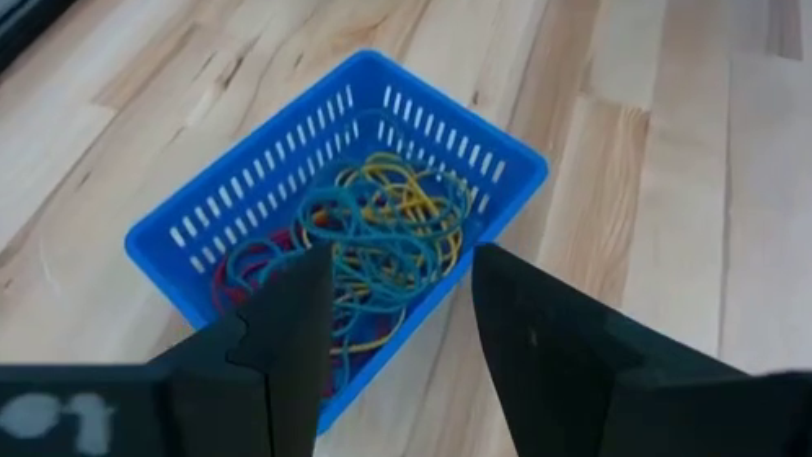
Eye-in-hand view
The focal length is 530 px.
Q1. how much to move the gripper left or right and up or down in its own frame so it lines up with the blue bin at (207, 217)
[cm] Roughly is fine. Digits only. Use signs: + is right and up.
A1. (-8, -5)

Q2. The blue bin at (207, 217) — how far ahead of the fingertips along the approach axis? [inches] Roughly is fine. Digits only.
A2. 5

